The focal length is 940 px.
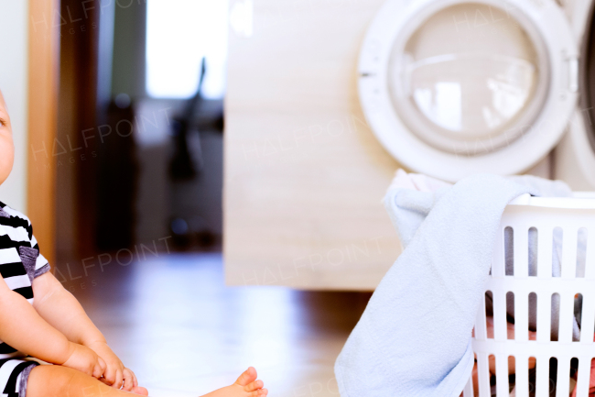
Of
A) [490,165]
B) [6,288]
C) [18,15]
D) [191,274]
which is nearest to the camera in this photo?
[6,288]

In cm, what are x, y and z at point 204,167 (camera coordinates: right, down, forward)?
(-54, -18, 547)

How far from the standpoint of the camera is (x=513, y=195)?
1179 mm

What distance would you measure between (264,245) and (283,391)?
531 mm

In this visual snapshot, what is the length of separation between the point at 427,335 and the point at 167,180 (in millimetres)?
4374

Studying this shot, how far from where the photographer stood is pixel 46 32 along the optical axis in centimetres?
236

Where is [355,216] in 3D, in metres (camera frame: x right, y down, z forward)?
(0.12, 0.04, 1.92)

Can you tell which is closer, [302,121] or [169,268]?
[302,121]

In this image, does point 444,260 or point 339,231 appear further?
point 339,231

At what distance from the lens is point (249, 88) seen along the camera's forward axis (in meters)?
1.92

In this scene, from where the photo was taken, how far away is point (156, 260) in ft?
13.8

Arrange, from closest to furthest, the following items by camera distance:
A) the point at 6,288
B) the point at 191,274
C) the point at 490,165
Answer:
the point at 6,288
the point at 490,165
the point at 191,274

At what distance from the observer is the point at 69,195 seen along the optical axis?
350 centimetres

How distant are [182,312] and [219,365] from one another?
778mm

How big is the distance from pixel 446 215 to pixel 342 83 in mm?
786

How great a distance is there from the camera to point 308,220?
75.7 inches

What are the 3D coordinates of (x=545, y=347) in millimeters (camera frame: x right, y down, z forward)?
(313, 190, 1213)

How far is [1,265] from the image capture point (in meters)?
1.14

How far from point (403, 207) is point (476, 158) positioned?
0.66 m

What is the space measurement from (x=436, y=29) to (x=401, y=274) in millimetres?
893

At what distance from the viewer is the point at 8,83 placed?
235cm

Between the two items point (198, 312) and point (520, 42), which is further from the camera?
point (198, 312)

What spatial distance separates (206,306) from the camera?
254 centimetres
